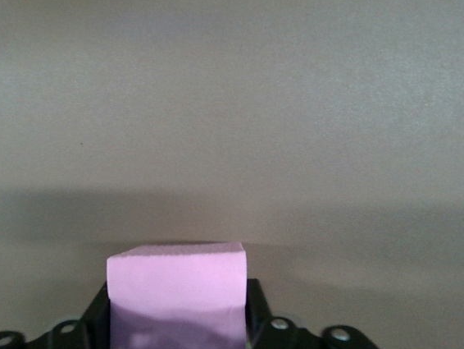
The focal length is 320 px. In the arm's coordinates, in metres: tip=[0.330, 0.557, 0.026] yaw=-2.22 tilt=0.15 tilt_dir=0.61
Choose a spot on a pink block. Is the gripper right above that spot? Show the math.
Pink block: at (176, 305)
Where the gripper would land: (182, 291)
Gap right in the image ≈ 0.005 m
Gap up in the image ≈ 0.011 m (as if seen from straight overhead; perspective puts the point's pixel below the landing spot)
Image right, in the arm's axes = (cos(yaw), sin(yaw)) = (cos(-2.22), sin(-2.22)) = (-0.605, -0.797)
Image up, in the arm's axes = (-sin(yaw), cos(yaw)) = (0.797, -0.605)
Move = gap right * image right + gap up * image up = 0.005 * (-0.605, -0.797) + 0.011 * (0.797, -0.605) = (0.006, -0.011) m
Goal = tip + move = (0.330, 0.557) + (0.006, -0.011) = (0.336, 0.546) m
Length of the move = sqrt(0.006^2 + (-0.011)^2) = 0.013 m
Lined up (within 0.02 m)? 0.013 < 0.02, so yes
